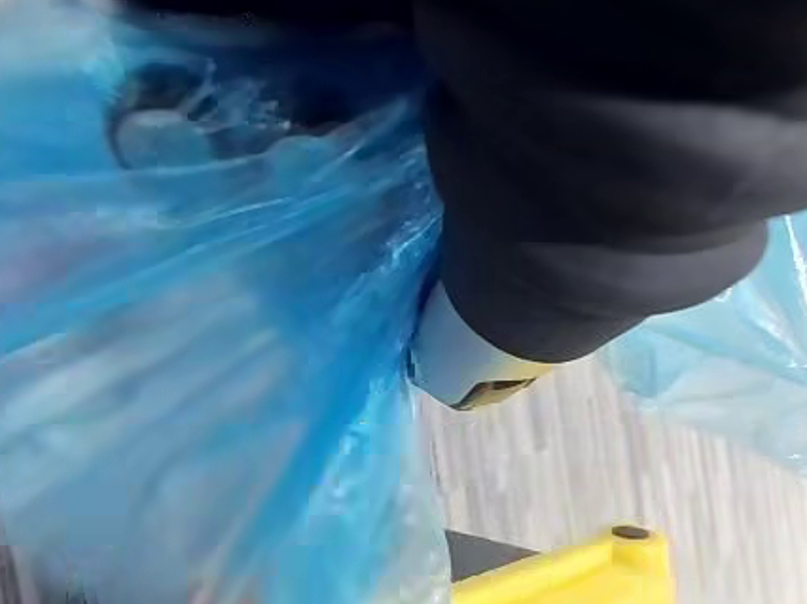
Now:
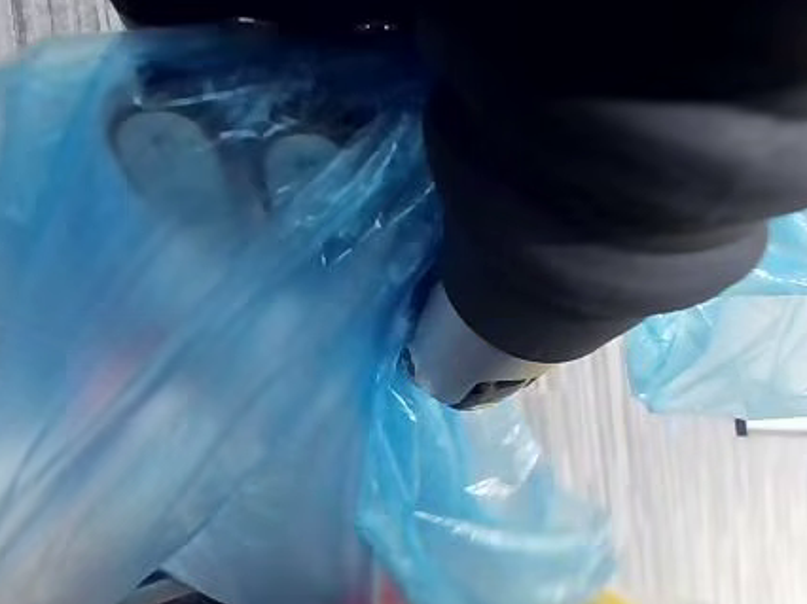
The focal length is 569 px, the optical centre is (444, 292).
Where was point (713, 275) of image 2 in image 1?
on the gripper
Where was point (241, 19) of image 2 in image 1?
on the gripper
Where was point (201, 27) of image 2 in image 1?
on the gripper
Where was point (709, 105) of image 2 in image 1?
on the gripper
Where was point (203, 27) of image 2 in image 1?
on the gripper
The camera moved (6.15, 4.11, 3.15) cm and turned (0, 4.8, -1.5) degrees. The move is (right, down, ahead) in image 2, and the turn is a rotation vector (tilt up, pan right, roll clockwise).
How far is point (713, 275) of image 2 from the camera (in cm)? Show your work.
Match in image 1: it moves with the camera, so can't triangulate
Depth: about 7.3 cm
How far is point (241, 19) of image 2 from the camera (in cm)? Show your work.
Match in image 1: it moves with the camera, so can't triangulate
Depth: about 10.2 cm
